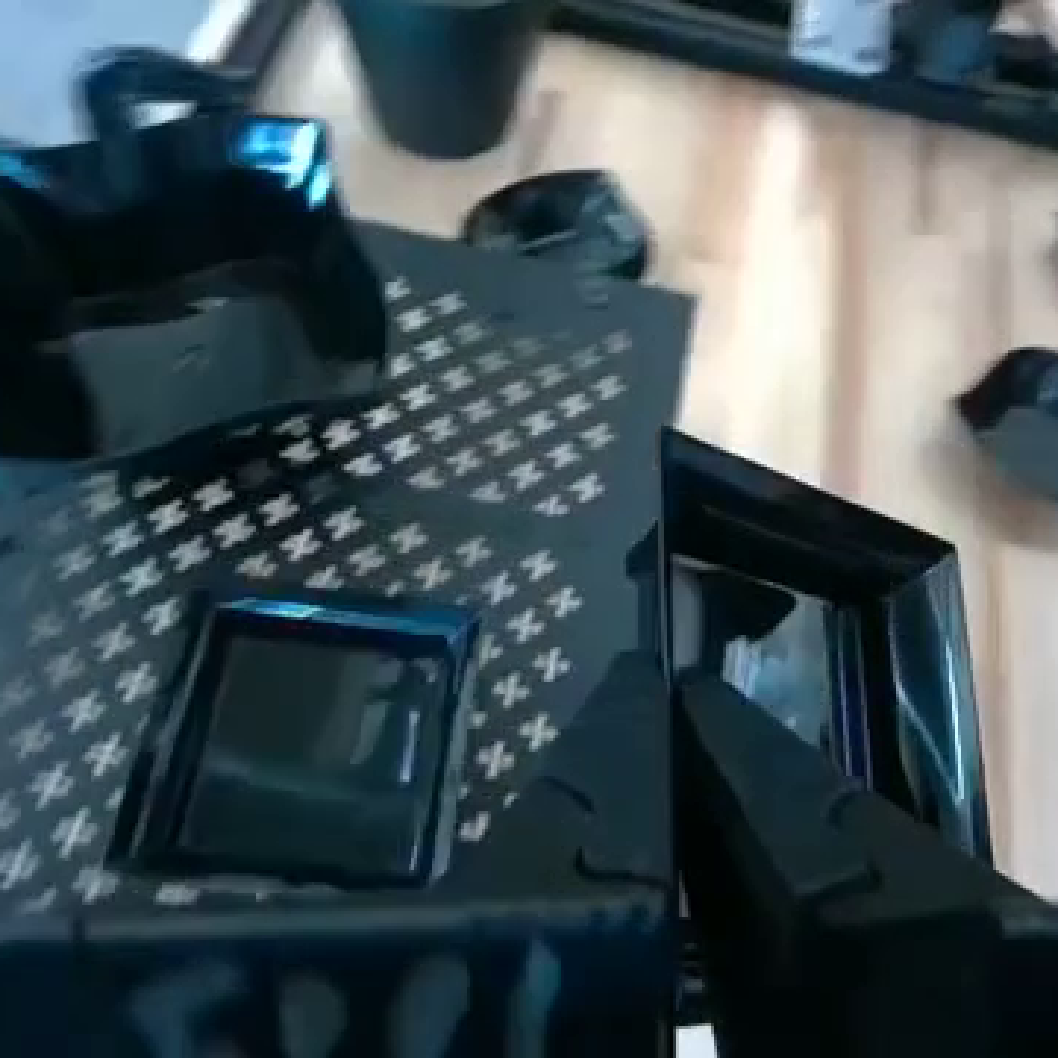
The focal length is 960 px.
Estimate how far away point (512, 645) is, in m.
0.219
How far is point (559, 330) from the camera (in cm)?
26.2
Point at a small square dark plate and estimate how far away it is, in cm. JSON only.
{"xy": [295, 780], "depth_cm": 19.1}
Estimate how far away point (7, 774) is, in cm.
19.3
